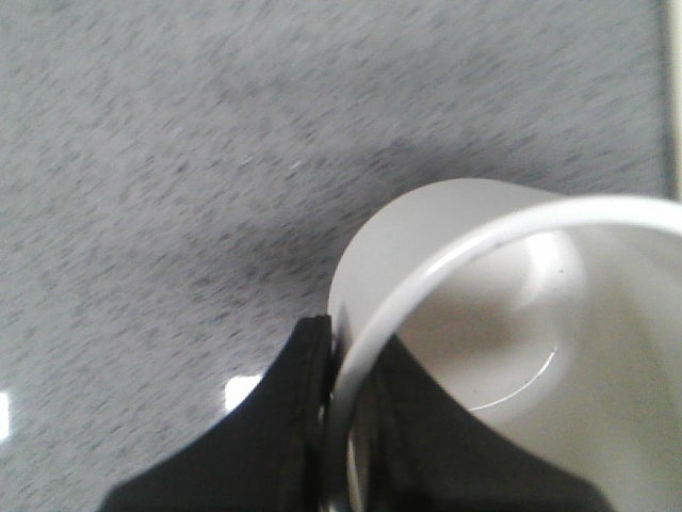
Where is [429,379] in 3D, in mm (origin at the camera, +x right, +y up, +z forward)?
(15, -25, 89)

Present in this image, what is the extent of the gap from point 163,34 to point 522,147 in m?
0.169

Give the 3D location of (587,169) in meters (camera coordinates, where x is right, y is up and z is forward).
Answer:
(0.109, 0.028, 0.233)

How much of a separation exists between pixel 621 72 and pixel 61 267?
0.868 feet

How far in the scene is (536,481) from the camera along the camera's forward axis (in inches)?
2.42

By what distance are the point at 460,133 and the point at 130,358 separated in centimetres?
17.8

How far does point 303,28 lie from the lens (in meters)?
0.235

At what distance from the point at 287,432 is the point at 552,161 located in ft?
0.653

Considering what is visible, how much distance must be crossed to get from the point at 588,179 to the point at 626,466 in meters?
0.126

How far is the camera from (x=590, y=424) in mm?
164

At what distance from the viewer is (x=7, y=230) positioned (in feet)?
0.778

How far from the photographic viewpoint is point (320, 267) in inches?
9.13

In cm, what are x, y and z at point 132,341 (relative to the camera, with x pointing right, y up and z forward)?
(-9.3, -4.9, 23.4)

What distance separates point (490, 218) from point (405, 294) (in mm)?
20

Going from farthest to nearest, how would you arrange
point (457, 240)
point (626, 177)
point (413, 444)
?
point (626, 177), point (457, 240), point (413, 444)

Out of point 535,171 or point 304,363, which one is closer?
point 304,363

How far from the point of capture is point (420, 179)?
0.233 meters

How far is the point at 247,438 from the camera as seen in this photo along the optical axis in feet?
0.234

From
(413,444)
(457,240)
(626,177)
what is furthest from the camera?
(626,177)

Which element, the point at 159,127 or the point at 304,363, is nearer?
the point at 304,363

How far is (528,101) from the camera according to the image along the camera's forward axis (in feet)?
0.770

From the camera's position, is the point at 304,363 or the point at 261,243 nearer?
the point at 304,363

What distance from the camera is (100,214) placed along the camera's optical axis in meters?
0.235
